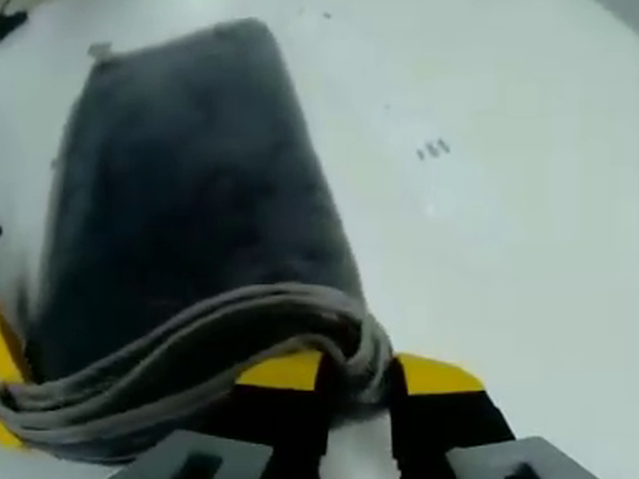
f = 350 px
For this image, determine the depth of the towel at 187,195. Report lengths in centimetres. Around 20.3 cm.
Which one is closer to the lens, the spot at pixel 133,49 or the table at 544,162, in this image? The table at 544,162.
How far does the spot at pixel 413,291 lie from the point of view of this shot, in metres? Around 0.187 m.
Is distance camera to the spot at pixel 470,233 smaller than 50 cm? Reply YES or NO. YES.
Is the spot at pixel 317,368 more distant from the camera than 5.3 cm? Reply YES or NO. YES.
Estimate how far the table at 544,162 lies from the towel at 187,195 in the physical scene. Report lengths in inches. Around 10.0 in.
